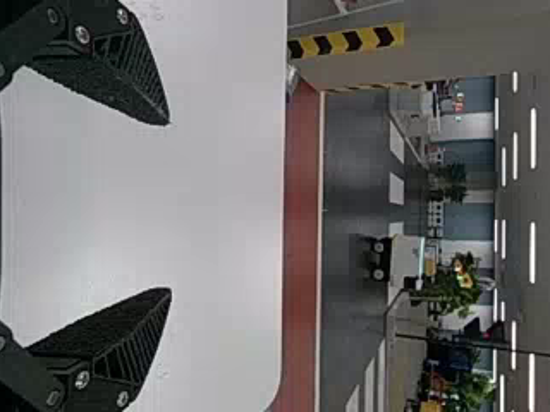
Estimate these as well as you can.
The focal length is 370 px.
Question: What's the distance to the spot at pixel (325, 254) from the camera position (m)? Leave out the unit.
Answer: 3.363

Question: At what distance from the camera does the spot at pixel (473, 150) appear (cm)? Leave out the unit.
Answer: 1117.4

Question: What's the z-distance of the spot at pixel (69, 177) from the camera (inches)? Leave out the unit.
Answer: 12.4

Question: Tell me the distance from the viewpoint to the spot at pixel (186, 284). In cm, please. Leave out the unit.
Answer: 43.5

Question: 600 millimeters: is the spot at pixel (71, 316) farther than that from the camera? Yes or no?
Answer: No

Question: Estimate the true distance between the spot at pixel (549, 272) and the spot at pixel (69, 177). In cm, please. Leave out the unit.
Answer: 768.7

